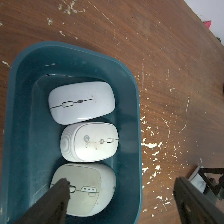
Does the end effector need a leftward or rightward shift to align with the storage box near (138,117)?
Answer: right
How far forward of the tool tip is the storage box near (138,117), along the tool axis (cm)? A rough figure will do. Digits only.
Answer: 12
